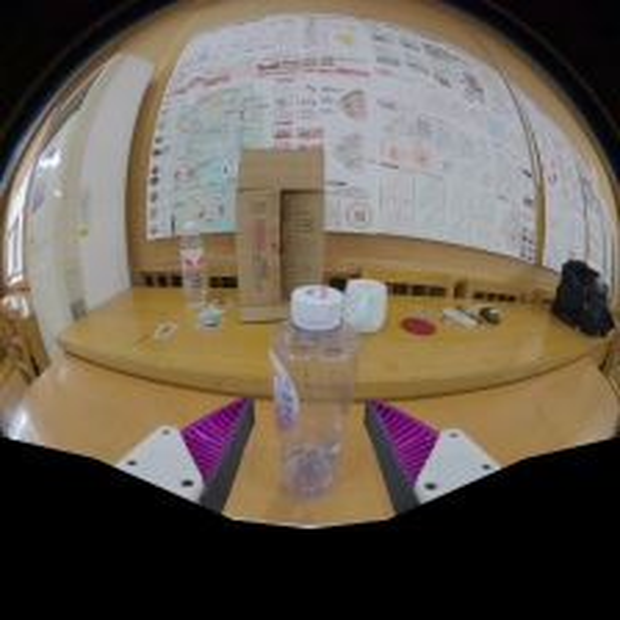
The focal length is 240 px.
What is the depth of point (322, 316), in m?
0.146
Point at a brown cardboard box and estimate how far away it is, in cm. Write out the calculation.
Position in the image: (280, 195)
Edge pixels: (236, 235), (322, 235)
Apparent span = 322 − 236 = 86 px
Real span ≈ 21.6 cm
Distance = focal length × real span ÷ apparent span = 240 × 21.6 ÷ 86 = 60.3 cm
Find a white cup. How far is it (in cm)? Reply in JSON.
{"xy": [363, 300], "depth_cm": 46.1}
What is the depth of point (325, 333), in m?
0.149
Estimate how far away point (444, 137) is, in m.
0.594
